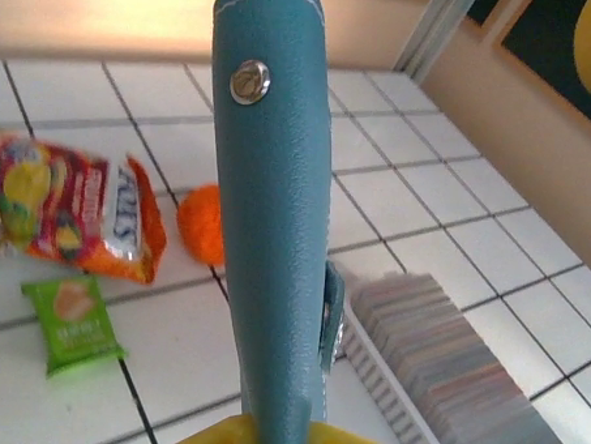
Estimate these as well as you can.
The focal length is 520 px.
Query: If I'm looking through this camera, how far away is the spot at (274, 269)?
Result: Looks like 7.1 centimeters.
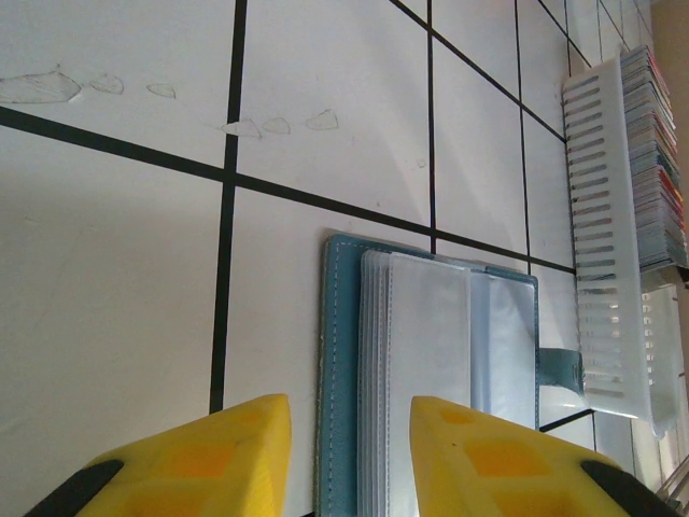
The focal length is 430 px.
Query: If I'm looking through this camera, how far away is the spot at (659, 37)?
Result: Looks like 68.8 centimeters.
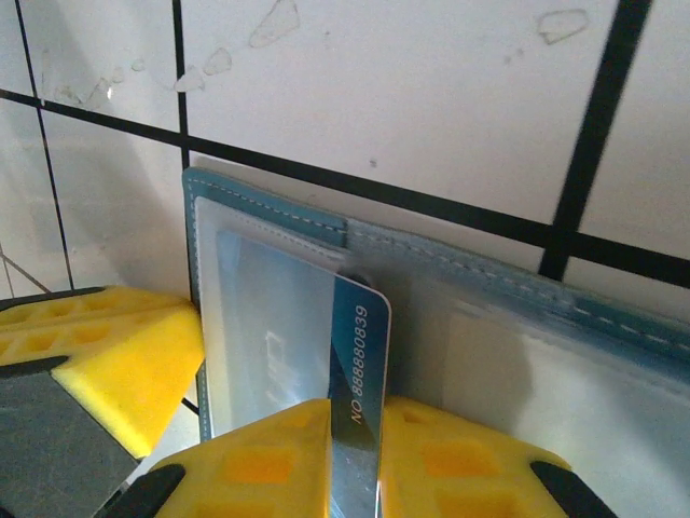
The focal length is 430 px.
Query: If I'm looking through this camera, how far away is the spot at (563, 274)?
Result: Looks like 6.8 centimeters.
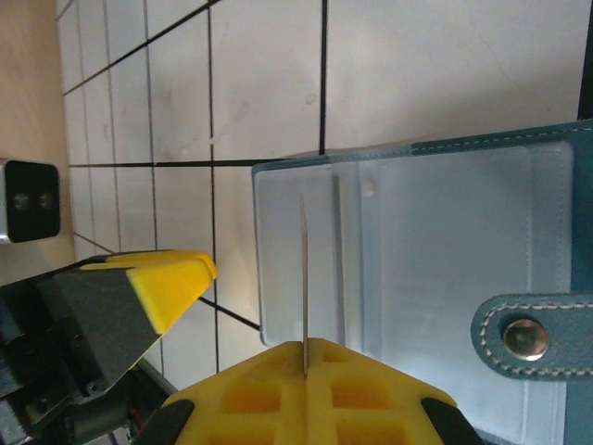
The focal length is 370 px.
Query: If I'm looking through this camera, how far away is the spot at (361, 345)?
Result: Looks like 15.5 centimeters.
